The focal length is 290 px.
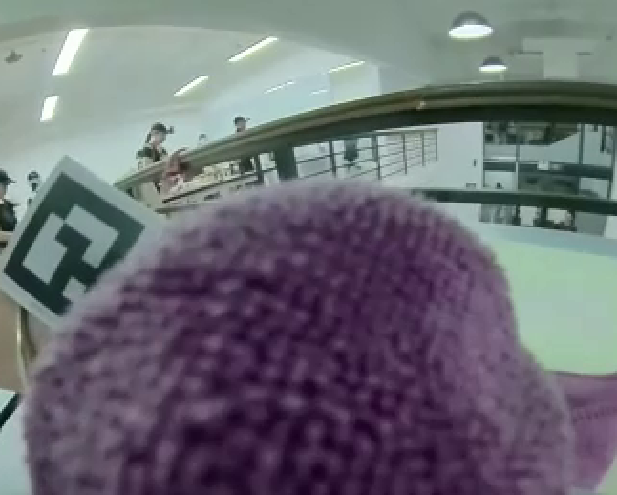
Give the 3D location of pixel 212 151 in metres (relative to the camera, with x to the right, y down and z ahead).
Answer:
(-0.361, -0.366, 1.077)

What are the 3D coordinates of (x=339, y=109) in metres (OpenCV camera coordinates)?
(0.072, -0.352, 0.714)

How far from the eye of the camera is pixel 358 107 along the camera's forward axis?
26.69 inches

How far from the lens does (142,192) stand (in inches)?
73.61

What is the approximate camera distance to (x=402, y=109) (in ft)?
2.002

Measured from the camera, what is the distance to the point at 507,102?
47.2 cm

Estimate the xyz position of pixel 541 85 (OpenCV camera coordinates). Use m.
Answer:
(0.427, -0.329, 0.423)

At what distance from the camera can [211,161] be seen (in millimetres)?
1125

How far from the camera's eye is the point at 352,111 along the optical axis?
27.10 inches

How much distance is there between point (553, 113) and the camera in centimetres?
43.0

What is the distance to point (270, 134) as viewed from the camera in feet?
2.870

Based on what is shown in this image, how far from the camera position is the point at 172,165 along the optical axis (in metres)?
1.215
